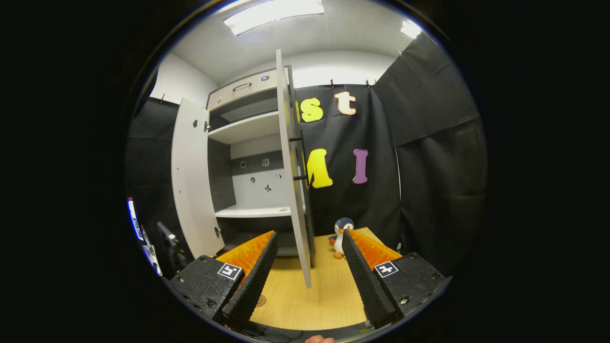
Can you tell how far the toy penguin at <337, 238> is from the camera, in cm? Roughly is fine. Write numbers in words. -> Sixty-two centimetres.
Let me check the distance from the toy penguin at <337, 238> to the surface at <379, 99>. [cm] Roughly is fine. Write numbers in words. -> One hundred thirty centimetres.
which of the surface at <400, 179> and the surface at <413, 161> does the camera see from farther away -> The surface at <400, 179>.
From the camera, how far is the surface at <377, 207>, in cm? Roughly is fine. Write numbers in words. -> One hundred two centimetres.
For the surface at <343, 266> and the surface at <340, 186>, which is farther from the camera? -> The surface at <340, 186>.
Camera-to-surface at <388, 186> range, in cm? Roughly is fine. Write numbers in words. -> One hundred centimetres.
